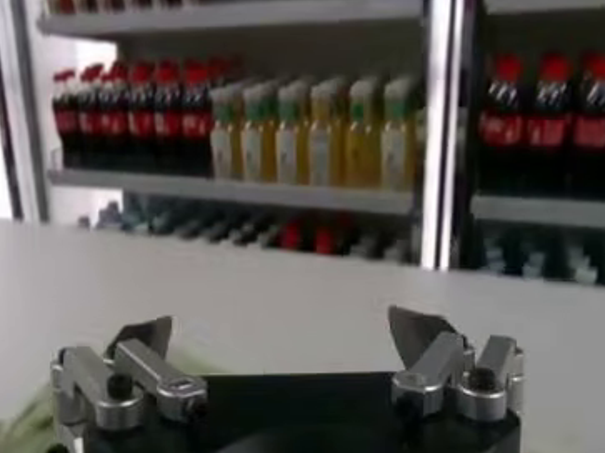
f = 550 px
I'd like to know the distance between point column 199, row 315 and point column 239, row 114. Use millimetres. About 788 mm.
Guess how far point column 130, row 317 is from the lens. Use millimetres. About 451 mm.
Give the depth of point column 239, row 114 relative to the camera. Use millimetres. About 1172 mm.
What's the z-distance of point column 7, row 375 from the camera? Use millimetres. About 376 mm.
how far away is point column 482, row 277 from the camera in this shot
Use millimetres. About 512 mm.
